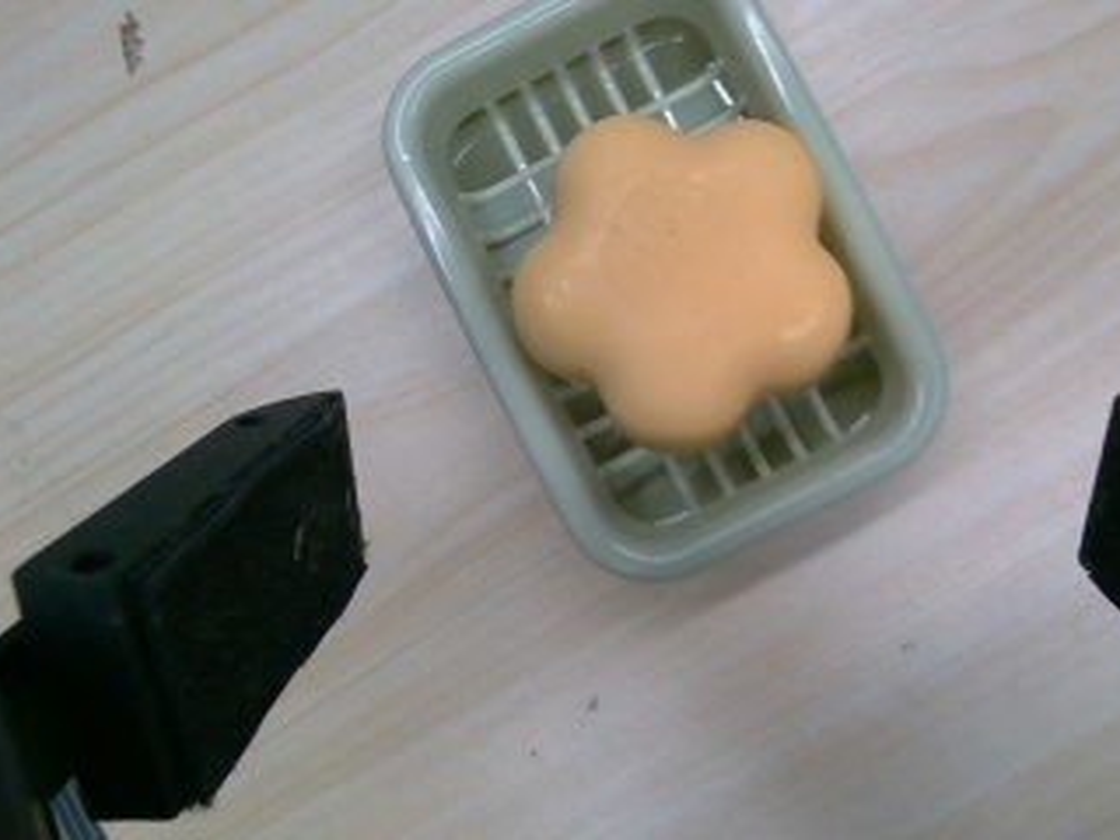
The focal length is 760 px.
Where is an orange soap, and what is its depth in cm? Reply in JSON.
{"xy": [687, 278], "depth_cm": 14.1}
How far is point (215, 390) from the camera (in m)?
0.192
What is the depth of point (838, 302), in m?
0.143
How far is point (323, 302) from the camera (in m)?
0.190
